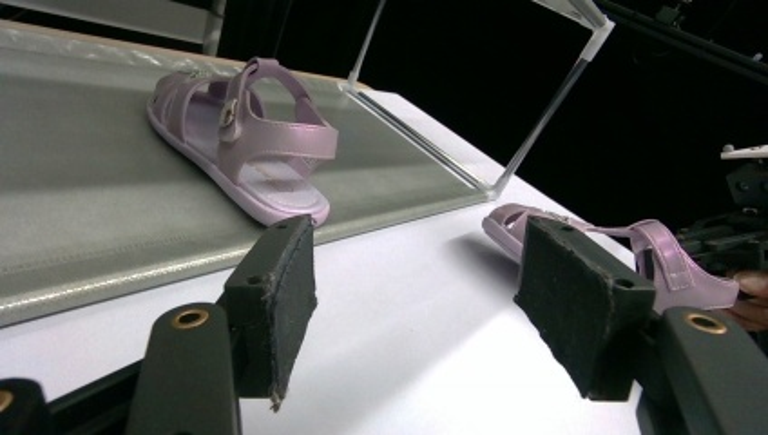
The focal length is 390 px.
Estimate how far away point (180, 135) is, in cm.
24.7
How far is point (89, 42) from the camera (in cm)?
32.0
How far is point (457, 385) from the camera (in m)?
0.20
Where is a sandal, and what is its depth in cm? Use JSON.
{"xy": [259, 154], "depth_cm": 20.9}
